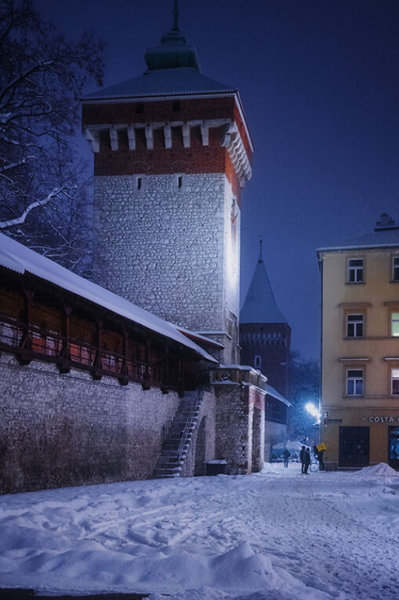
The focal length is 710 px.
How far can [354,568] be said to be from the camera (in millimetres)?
6821

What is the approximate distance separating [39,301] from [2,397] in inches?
182

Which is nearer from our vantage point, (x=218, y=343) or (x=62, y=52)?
(x=62, y=52)

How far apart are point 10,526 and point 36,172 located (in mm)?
18988

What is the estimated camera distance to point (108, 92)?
38.9 meters

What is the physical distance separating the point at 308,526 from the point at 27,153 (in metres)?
18.7

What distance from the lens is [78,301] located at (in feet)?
58.6

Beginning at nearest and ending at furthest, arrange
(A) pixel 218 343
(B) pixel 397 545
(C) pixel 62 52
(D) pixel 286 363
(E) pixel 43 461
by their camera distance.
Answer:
(B) pixel 397 545 < (E) pixel 43 461 < (C) pixel 62 52 < (A) pixel 218 343 < (D) pixel 286 363

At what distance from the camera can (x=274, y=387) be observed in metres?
70.3

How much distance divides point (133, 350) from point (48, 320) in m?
6.14

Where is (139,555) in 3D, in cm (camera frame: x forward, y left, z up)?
(685, 58, -248)

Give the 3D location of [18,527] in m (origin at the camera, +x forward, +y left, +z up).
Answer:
(7.88, 2.02, -2.54)

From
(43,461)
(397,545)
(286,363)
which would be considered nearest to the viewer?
(397,545)

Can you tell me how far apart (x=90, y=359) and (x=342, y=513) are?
9476 mm

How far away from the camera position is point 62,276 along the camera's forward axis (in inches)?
693

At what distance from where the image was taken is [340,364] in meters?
37.0

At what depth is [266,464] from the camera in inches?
1850

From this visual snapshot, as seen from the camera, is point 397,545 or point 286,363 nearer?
point 397,545

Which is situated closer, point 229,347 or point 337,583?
point 337,583

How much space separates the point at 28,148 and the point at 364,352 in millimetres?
20585

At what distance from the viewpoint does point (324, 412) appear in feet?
120

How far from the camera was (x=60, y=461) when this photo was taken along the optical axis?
16.9 m

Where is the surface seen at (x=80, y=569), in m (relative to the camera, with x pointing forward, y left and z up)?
(6.46, 1.09, -2.46)
